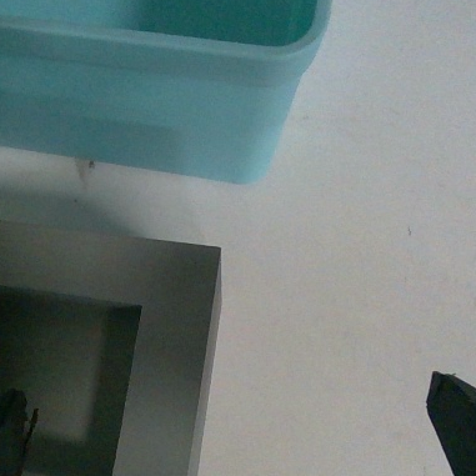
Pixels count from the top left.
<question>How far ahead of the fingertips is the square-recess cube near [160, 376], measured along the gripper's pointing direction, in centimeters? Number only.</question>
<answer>3.2</answer>
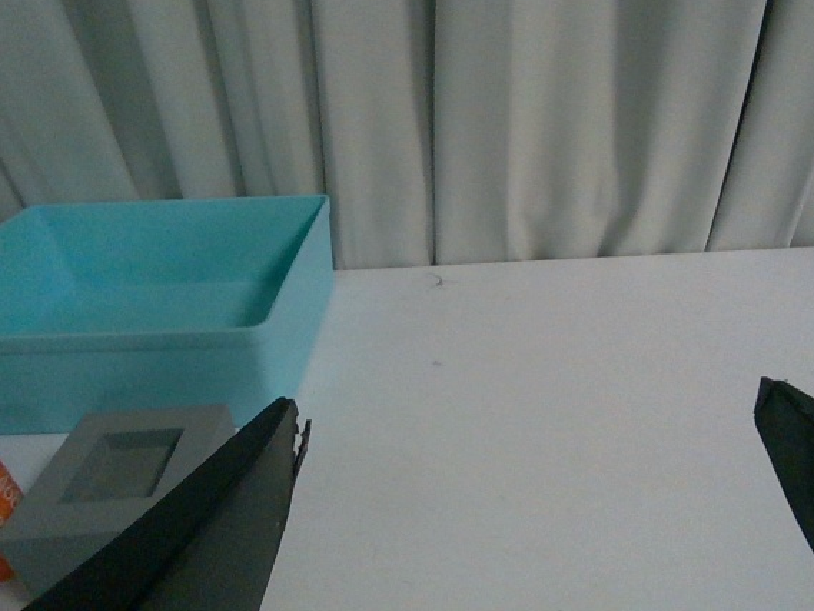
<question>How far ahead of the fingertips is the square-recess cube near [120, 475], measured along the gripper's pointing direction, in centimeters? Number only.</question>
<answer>15.8</answer>
